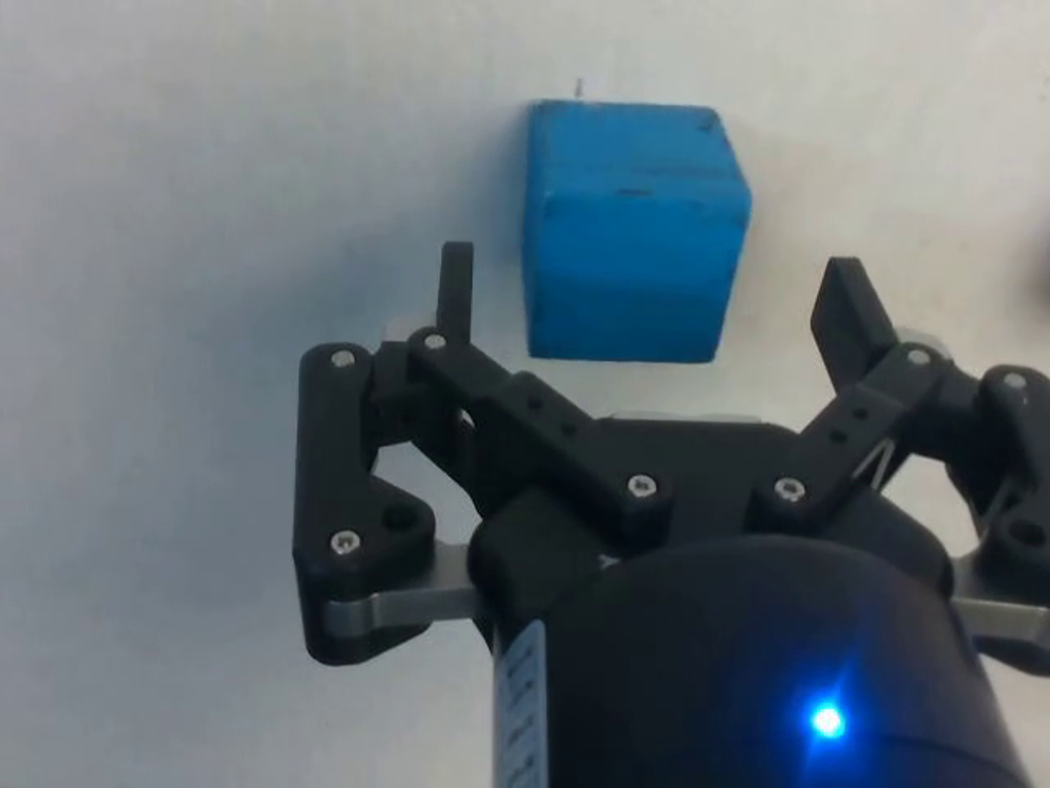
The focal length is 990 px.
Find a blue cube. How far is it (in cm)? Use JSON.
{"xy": [640, 196], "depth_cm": 23.0}
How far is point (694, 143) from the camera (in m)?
0.251
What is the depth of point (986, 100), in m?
0.272
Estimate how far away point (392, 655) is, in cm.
42.5
